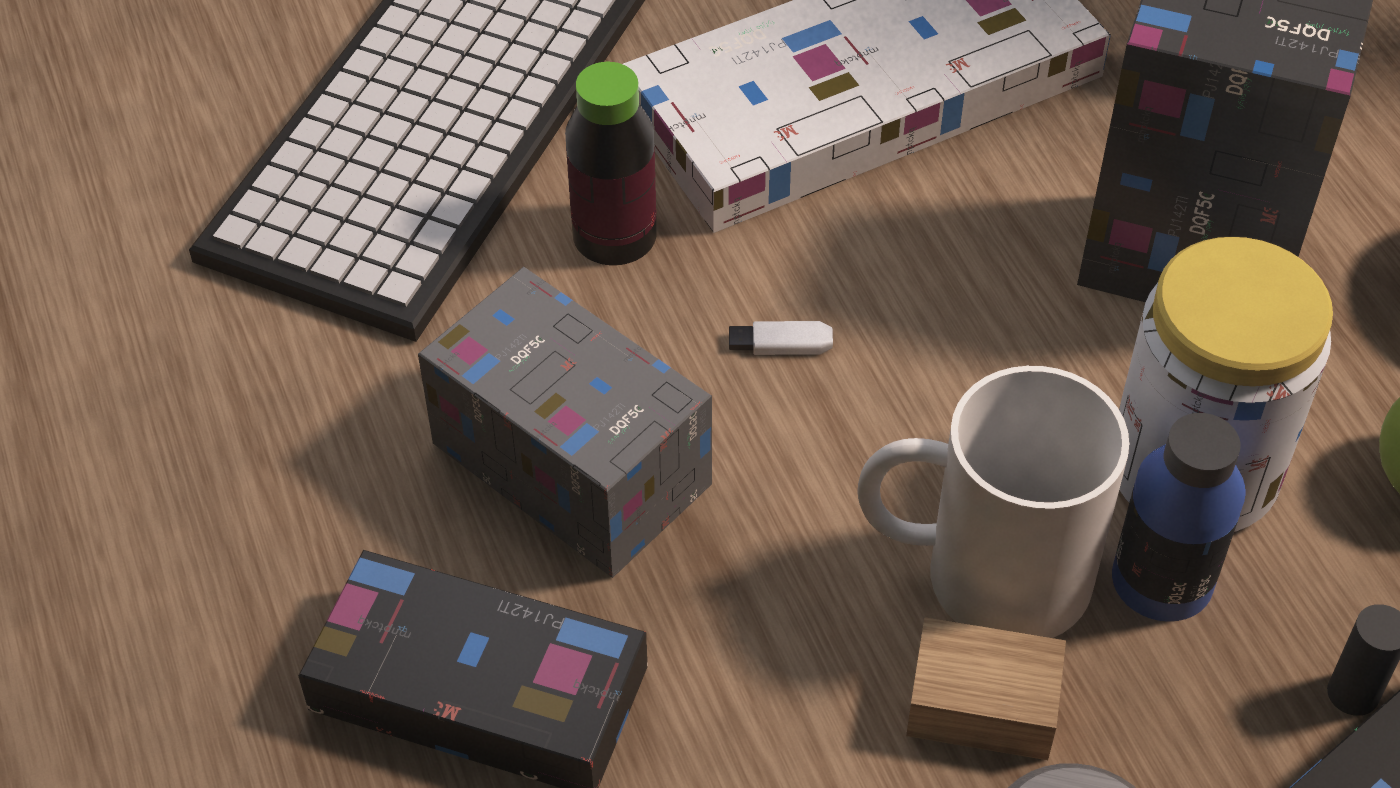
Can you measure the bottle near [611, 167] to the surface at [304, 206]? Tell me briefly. About 17.3 cm apart.
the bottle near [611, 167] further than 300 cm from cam no
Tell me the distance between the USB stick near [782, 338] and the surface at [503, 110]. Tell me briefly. Looks like 21.1 cm.
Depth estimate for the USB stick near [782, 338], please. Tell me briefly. Around 108.1 cm.
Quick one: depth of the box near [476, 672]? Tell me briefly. Maybe 94.0 cm.
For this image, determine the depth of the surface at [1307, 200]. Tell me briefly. Roughly 101.6 cm from the viewpoint.
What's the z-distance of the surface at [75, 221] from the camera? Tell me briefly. Roughly 114.2 cm from the viewpoint.
